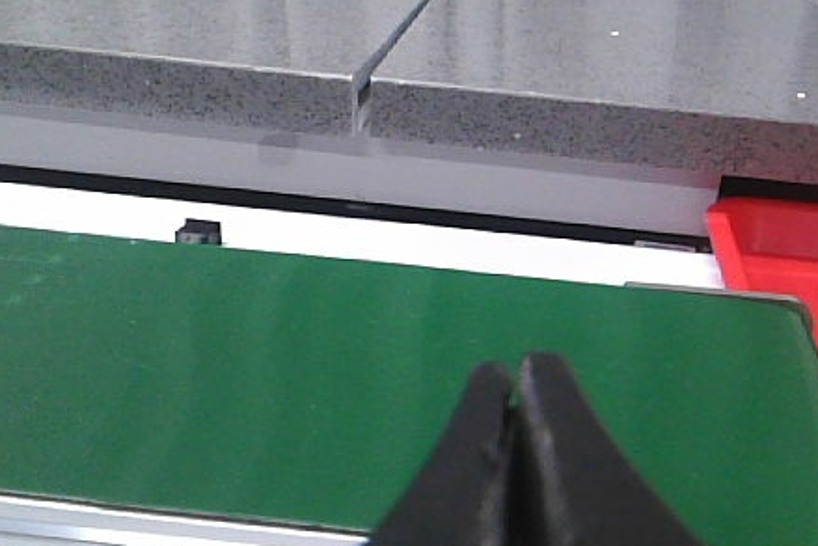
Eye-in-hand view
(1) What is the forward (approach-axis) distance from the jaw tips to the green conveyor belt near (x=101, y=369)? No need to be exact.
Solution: Approximately 0.17 m.
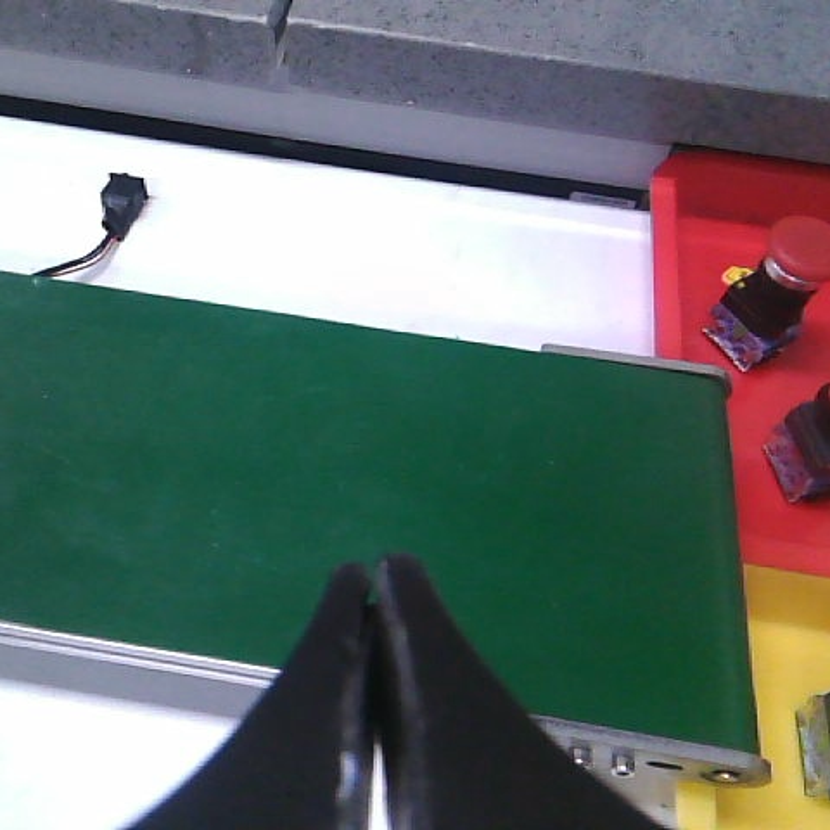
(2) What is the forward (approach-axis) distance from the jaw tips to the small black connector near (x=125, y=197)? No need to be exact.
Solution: Approximately 0.39 m.
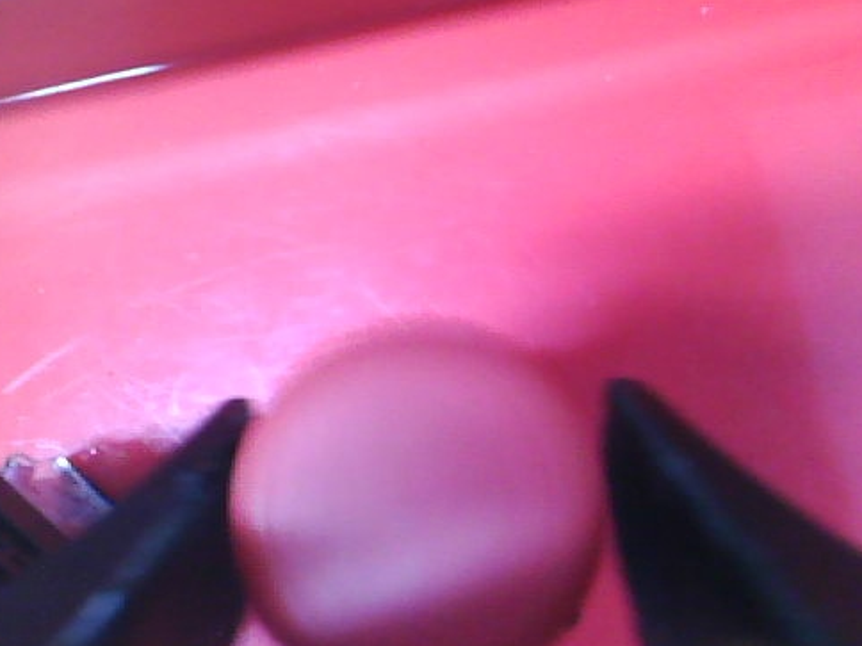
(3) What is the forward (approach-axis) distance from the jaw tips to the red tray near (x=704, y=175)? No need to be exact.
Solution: Approximately 0.06 m.
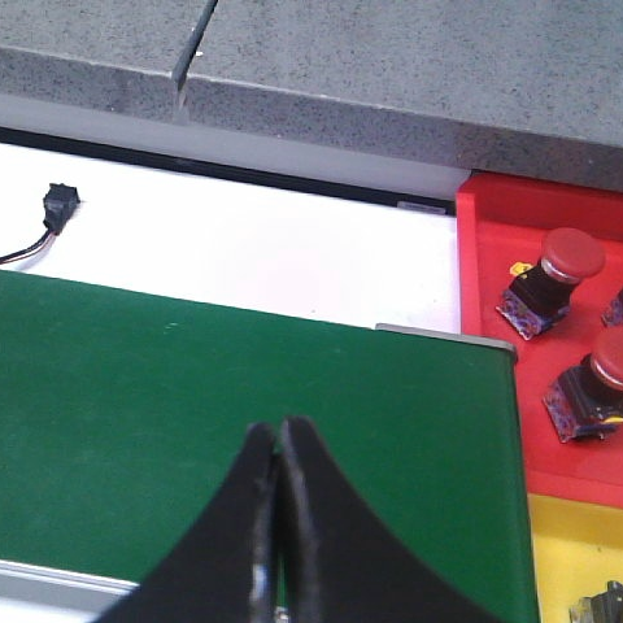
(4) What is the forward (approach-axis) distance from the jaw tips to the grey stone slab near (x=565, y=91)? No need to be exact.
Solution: Approximately 0.39 m.
